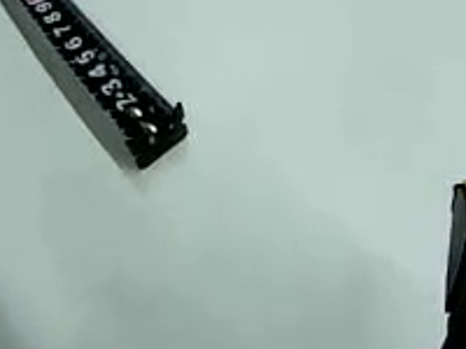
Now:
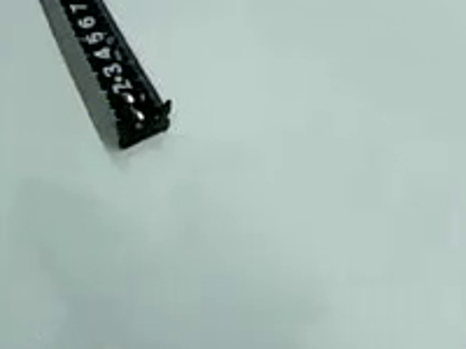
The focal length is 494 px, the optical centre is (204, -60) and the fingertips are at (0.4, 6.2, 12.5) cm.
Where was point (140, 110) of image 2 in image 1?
[151, 123]
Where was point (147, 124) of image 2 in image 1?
[163, 136]
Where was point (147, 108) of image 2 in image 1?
[159, 119]
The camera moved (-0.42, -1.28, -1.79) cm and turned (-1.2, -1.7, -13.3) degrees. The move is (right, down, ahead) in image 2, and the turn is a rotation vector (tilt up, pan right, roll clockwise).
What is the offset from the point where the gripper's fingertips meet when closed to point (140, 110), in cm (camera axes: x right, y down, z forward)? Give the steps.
In image 1: (151, 123)
Lens distortion: too large to triangulate
Depth: about 19.5 cm
Right of the camera: about -2.7 cm
Down from the camera: about 7.0 cm
From the fingertips = (right, down, depth) - fingertips = (-2.7, 7.0, 19.5) - (0.4, 6.2, 12.5) = (-3.1, 0.8, 7.0) cm
Would the fingertips close on that exact spot? no
